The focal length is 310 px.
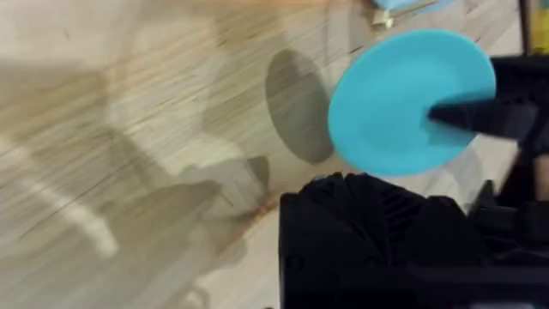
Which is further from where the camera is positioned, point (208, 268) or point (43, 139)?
point (208, 268)

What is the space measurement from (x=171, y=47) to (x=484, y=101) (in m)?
0.22

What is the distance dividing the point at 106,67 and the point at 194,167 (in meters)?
0.09

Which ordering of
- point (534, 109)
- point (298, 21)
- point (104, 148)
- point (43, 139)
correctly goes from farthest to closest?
1. point (298, 21)
2. point (534, 109)
3. point (104, 148)
4. point (43, 139)

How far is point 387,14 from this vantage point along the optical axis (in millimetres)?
363

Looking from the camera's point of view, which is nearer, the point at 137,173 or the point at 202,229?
the point at 137,173

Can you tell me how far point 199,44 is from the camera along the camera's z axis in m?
0.23

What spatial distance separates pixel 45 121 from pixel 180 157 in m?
0.08

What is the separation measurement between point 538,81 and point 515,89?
0.053ft

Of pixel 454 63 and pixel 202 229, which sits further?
pixel 202 229

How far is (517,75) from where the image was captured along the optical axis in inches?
9.43

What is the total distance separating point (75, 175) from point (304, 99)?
0.20 metres

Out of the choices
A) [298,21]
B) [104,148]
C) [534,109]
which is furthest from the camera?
[298,21]

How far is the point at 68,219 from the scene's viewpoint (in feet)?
0.60

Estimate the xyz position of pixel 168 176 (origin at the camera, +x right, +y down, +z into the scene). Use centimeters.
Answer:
(-7.3, 1.3, 22.1)

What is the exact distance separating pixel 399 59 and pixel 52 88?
0.21 meters

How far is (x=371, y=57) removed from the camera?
201mm

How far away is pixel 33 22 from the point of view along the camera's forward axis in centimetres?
16.4

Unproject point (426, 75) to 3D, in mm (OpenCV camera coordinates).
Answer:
(104, -55, 211)

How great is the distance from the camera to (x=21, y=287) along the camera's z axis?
173mm

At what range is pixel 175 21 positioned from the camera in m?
0.21

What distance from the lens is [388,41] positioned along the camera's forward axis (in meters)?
0.20

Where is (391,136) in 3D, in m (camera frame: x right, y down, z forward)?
(0.092, -0.016, 0.239)
